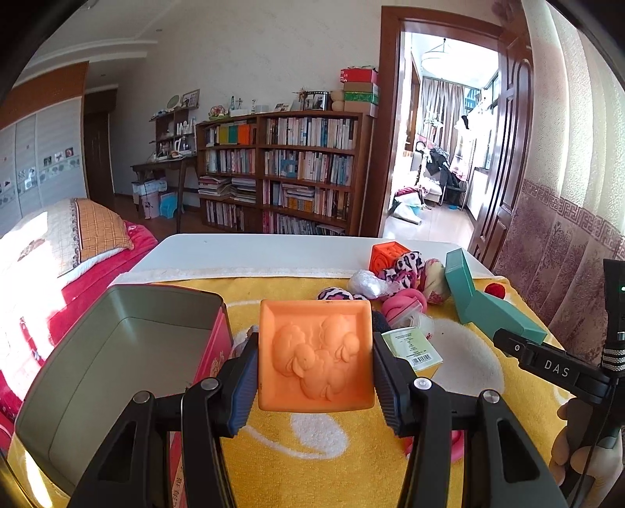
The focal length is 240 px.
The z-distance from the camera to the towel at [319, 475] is 0.136 meters.
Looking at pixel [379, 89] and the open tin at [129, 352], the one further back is pixel [379, 89].
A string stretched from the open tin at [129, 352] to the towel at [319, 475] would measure 0.244 meters.
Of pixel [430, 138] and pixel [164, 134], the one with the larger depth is pixel [430, 138].
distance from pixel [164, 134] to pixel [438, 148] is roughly 4.561 meters
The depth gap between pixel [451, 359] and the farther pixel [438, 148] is 3.506 meters.
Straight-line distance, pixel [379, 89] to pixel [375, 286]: 1.591 meters.
